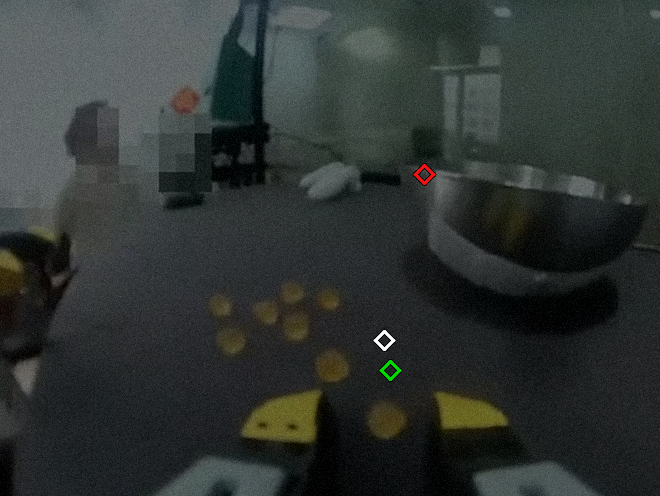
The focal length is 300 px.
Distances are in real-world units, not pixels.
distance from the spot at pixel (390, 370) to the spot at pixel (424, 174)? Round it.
11 centimetres
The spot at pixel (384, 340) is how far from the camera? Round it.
17 centimetres
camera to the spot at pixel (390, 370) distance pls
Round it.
14 centimetres
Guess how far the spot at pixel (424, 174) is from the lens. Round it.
16 centimetres
